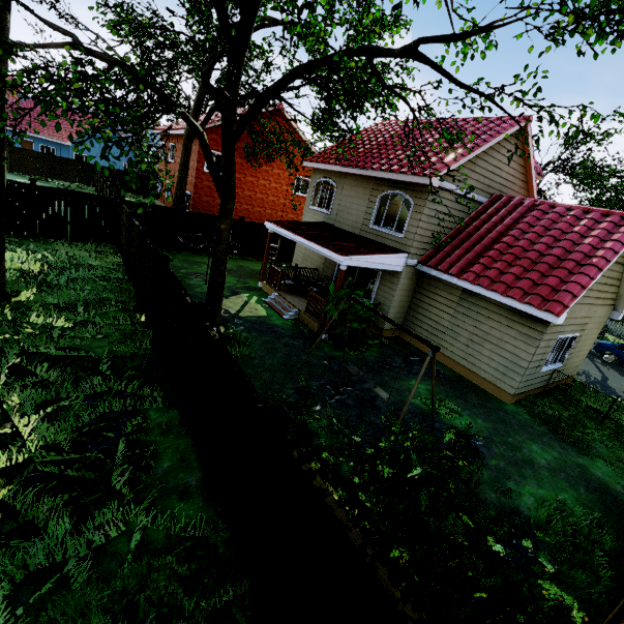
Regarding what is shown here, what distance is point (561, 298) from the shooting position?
936cm

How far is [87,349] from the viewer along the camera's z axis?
8.30 meters

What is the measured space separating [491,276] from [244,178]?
62.6ft

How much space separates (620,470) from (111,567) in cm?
1158

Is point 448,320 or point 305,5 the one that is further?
point 448,320

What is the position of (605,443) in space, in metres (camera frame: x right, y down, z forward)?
(8.89, 3.97, 9.79)

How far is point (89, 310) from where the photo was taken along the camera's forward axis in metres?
10.2

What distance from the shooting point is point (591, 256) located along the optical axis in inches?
393

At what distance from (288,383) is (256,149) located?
64.8 ft

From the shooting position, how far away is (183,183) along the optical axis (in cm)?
1997

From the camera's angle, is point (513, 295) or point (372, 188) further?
point (372, 188)

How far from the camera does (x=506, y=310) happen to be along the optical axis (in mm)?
10768

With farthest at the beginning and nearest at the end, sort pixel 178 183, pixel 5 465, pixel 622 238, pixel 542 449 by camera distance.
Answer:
pixel 178 183 → pixel 622 238 → pixel 542 449 → pixel 5 465

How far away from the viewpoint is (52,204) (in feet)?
49.8

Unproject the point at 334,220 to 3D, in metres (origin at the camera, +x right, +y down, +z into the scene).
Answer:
(1.14, -4.50, 16.33)

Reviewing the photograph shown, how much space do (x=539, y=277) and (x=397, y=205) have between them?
723 centimetres

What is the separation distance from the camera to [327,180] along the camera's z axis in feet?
55.3

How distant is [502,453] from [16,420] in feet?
33.2

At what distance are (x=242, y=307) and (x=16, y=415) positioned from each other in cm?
792

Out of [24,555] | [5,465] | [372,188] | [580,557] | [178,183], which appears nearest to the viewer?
[24,555]

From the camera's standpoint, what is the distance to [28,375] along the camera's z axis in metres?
6.99

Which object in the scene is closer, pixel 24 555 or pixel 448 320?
pixel 24 555

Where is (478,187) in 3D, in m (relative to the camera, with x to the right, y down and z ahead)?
(6.77, -5.04, 13.27)
